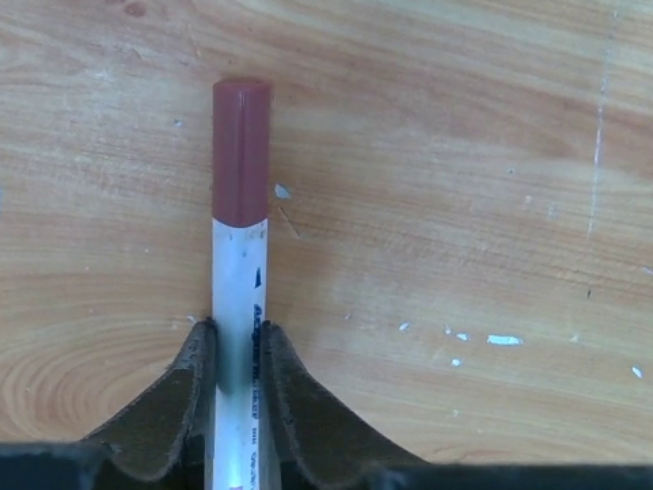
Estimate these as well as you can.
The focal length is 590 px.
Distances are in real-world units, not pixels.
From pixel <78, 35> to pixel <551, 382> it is 146 millimetres.
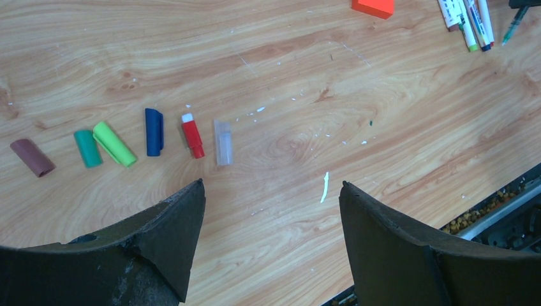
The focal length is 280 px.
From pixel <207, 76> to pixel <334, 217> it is 195 millimetres.
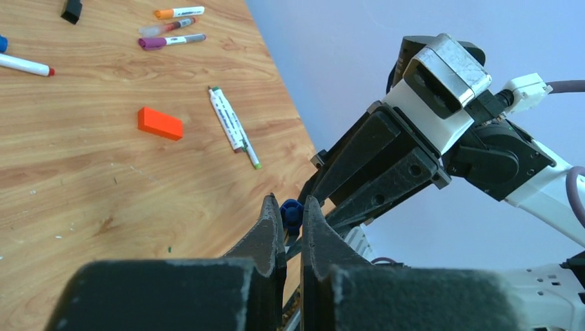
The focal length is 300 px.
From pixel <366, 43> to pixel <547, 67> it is 344 millimetres.
